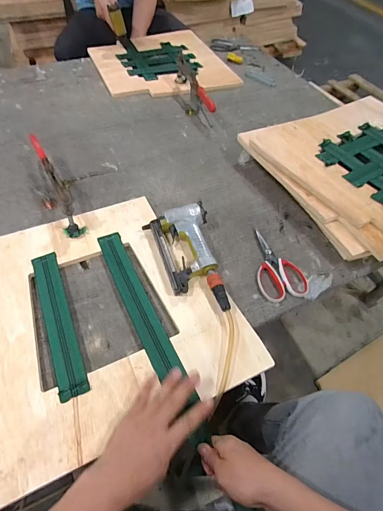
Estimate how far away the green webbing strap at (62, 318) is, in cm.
56.4
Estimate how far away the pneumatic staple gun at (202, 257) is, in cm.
63.8
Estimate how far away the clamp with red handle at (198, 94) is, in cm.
101.5
